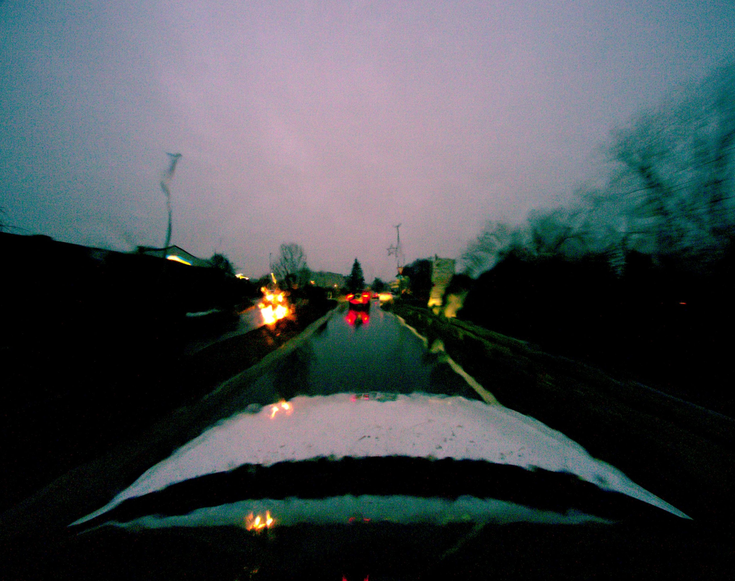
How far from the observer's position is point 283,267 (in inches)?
471

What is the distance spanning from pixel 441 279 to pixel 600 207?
6260 millimetres

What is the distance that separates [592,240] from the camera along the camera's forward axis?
32.6 ft

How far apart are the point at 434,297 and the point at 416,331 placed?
138 inches

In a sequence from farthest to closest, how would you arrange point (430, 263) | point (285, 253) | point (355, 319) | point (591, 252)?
point (355, 319) → point (430, 263) → point (285, 253) → point (591, 252)

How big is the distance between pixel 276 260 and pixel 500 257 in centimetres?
866

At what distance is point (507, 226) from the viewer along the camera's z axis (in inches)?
570

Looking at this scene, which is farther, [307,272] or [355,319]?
[355,319]

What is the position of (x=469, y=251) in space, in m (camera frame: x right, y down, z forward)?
(5.65, -2.16, 16.12)

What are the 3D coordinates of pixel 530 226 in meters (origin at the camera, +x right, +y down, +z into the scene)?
(7.87, -3.08, 13.71)

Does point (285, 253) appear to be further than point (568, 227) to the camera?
Yes

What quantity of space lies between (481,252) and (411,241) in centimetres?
1213

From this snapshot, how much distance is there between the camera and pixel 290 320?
38.9ft

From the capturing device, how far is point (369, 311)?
24252 millimetres

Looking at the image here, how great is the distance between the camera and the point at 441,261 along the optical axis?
12.9 m

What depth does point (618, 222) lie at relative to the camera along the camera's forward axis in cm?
796

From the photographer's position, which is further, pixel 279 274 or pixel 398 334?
pixel 398 334

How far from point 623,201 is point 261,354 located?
10.0 metres

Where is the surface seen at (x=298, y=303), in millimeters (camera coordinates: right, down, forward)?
(-3185, 605, 11799)

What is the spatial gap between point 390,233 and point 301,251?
1664 cm

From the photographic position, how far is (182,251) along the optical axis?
144 ft

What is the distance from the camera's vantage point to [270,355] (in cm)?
609

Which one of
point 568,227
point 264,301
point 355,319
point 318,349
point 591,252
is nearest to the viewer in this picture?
point 318,349
